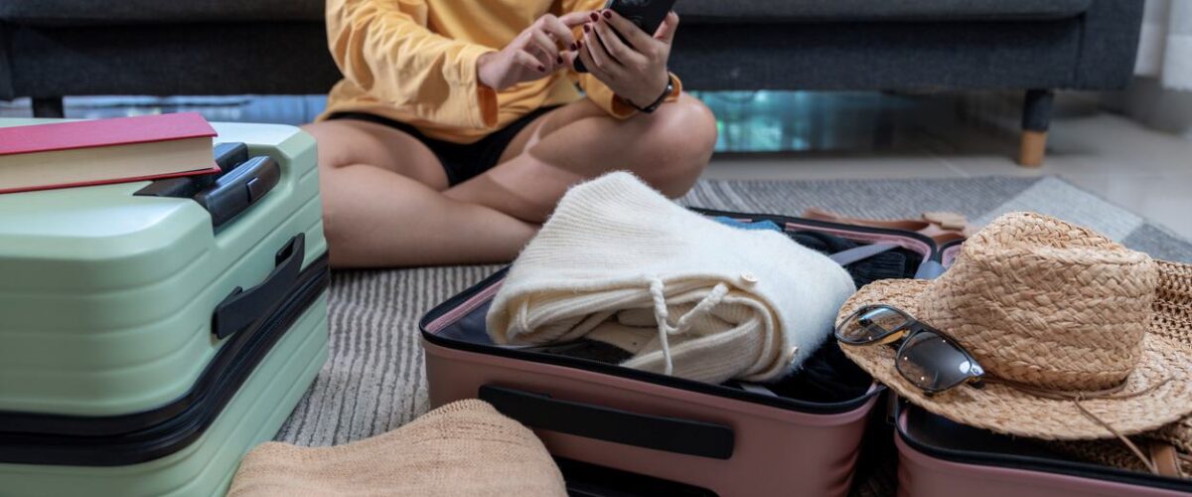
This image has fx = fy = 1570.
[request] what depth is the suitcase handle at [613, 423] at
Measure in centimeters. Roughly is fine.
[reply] 142 cm
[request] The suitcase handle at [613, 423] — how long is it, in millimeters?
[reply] 234 mm
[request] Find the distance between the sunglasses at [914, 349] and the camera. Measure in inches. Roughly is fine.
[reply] 54 in
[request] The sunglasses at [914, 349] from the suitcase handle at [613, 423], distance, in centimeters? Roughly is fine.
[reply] 28 cm
